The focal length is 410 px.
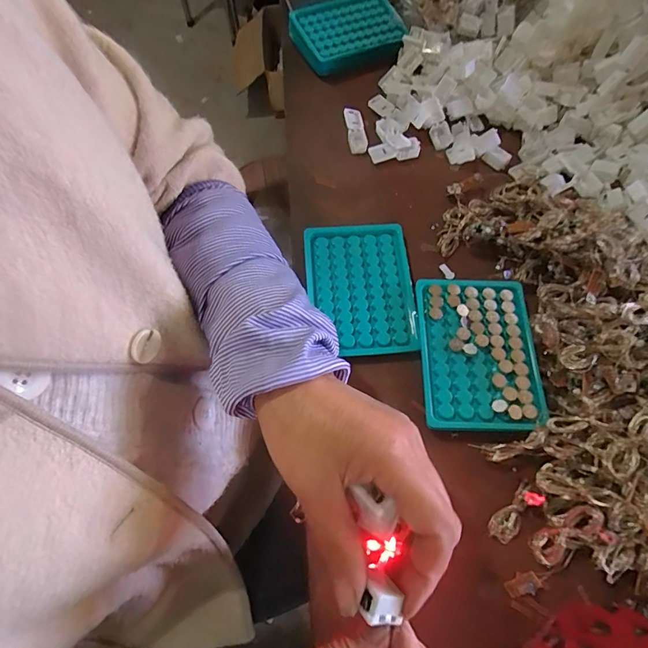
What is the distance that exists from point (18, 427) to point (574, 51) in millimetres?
623

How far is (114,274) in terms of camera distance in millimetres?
230

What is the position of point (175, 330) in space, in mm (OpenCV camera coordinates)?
(-99, 4, 271)

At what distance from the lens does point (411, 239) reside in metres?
0.414

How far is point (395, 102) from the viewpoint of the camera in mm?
489

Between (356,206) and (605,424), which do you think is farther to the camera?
(356,206)

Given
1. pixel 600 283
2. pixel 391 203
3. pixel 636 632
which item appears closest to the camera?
pixel 636 632

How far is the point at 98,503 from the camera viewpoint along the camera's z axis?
0.705 feet

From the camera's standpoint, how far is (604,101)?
1.441 ft

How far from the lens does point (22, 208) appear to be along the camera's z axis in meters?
0.190

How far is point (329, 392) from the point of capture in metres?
0.225

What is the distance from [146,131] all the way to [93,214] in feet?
0.359

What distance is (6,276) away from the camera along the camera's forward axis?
0.186 metres

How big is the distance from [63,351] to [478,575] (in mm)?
303

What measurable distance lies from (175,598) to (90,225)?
12.23 inches

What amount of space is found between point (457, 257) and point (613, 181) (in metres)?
0.189

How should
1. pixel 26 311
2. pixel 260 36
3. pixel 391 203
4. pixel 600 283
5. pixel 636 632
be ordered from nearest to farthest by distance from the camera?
pixel 26 311, pixel 636 632, pixel 600 283, pixel 391 203, pixel 260 36

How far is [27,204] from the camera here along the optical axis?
191 millimetres

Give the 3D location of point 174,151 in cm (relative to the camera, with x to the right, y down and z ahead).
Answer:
(-11.3, -13.0, 30.5)

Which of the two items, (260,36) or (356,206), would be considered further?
(260,36)

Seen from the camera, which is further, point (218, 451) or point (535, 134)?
point (535, 134)

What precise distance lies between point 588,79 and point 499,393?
396 millimetres

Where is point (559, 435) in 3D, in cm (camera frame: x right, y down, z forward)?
(17.6, 8.3, 30.3)
